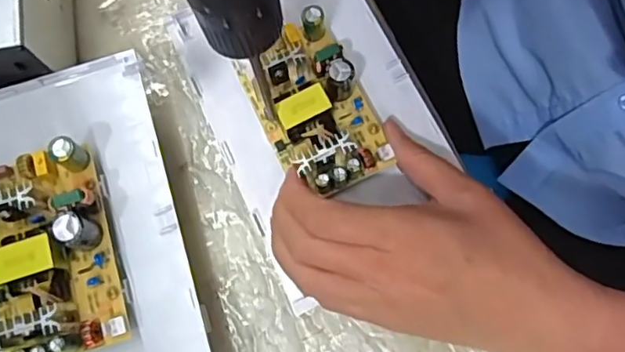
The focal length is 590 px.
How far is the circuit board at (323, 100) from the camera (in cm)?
33.0
